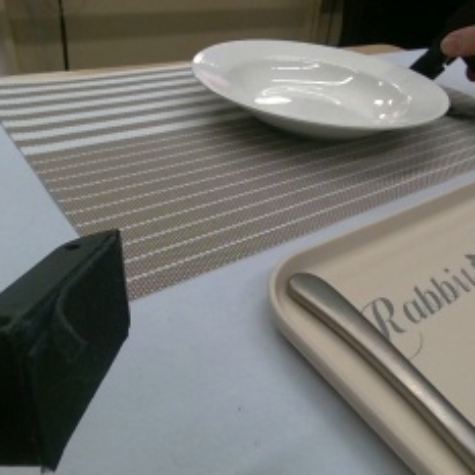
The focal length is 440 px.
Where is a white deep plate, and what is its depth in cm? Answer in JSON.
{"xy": [329, 92], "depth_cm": 42.4}
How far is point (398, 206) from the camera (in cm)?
28.3
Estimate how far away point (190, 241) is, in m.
0.23
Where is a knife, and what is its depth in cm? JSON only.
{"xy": [312, 292], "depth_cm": 19.7}
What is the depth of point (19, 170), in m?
0.26
